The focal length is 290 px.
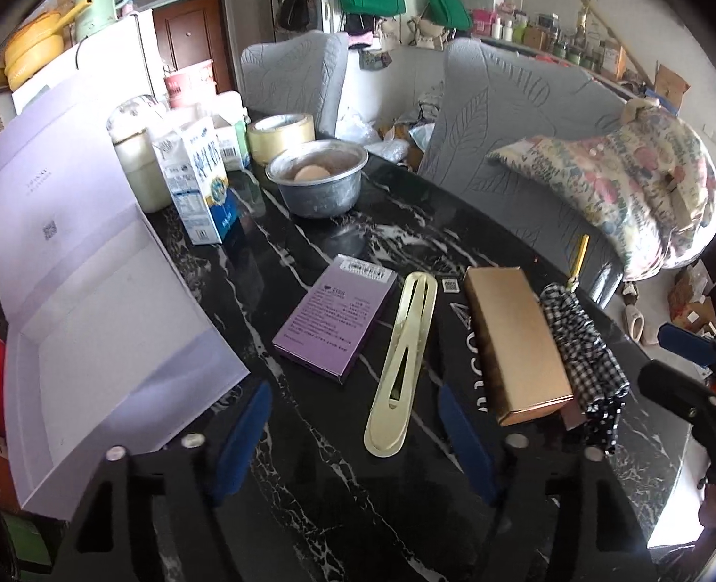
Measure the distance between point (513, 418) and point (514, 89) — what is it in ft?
1.566

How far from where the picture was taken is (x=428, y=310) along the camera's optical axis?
0.563 feet

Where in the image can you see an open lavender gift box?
(89, 288)

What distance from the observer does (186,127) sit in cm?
18.2

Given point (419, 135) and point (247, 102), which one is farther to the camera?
point (419, 135)

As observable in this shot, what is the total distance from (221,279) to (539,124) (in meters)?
0.480

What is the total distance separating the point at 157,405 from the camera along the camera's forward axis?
12.4 centimetres

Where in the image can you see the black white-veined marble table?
[353,250]

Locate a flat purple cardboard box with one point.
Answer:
(336,319)

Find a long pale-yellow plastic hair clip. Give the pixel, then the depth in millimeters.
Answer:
(402,364), 159 millimeters

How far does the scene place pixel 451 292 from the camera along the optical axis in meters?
0.186

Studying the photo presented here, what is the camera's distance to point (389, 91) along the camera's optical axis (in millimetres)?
1794

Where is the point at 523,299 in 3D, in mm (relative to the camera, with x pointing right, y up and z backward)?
(108, -4, -167)

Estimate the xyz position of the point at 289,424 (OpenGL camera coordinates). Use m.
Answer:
(-0.041, -0.080, -0.156)

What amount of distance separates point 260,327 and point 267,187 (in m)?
0.205

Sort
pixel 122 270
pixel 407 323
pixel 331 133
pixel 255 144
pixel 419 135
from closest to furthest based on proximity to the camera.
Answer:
1. pixel 407 323
2. pixel 122 270
3. pixel 255 144
4. pixel 331 133
5. pixel 419 135

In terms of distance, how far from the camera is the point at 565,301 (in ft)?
0.523

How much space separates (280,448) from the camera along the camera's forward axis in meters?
0.146

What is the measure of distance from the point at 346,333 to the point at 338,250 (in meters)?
0.096

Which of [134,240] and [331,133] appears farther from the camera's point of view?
[331,133]

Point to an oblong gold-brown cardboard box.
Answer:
(514,342)

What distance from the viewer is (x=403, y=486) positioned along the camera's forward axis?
5.21 inches
